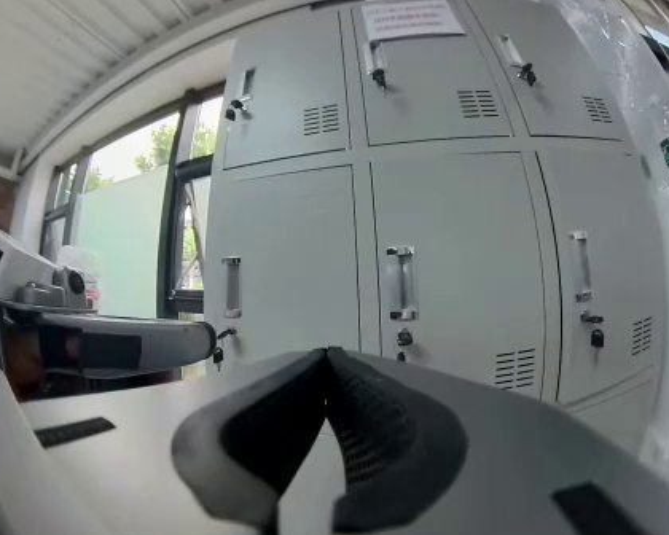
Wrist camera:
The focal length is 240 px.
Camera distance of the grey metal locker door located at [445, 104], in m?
0.343 m

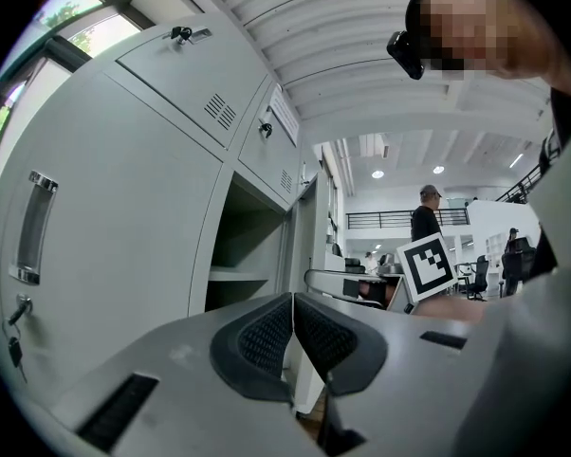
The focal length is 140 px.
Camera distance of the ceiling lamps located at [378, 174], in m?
5.115 m

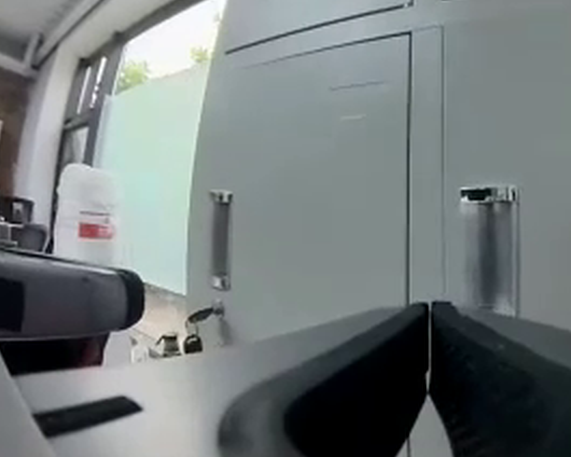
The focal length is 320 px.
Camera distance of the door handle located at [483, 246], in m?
0.208 m

